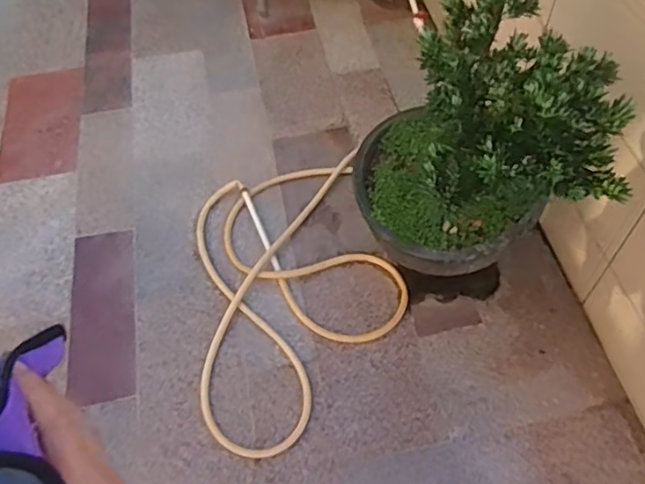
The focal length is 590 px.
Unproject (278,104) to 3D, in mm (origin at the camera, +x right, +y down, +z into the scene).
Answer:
(-172, -538, 2290)

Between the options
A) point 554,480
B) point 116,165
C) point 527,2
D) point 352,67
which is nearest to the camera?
point 527,2

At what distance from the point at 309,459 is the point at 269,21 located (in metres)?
1.883

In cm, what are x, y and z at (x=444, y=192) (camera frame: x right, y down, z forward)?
(22.8, -9.3, 109.3)

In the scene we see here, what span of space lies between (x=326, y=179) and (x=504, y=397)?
0.918 m

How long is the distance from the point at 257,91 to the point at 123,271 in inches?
36.98

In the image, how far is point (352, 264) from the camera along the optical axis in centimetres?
182.1

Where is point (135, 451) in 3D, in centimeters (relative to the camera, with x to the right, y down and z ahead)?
(-48.1, 54.1, 151.1)

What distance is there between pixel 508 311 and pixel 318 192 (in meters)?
0.731

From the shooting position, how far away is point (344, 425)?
1.547 m

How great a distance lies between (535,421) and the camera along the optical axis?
154.5 cm

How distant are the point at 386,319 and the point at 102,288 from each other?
0.868 metres

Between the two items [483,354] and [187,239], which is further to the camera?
[187,239]

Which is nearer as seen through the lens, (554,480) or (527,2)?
(527,2)

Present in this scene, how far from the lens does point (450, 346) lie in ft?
5.468

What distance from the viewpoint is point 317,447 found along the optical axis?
1.513 m

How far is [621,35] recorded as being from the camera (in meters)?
1.344

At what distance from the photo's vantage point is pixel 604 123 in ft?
3.508

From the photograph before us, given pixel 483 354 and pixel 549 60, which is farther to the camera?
pixel 483 354

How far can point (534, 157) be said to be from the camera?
1051 mm

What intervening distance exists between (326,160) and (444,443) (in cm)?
105.8

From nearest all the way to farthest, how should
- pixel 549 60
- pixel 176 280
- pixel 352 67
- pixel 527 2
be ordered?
1. pixel 549 60
2. pixel 527 2
3. pixel 176 280
4. pixel 352 67

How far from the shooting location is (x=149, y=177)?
2.058 m
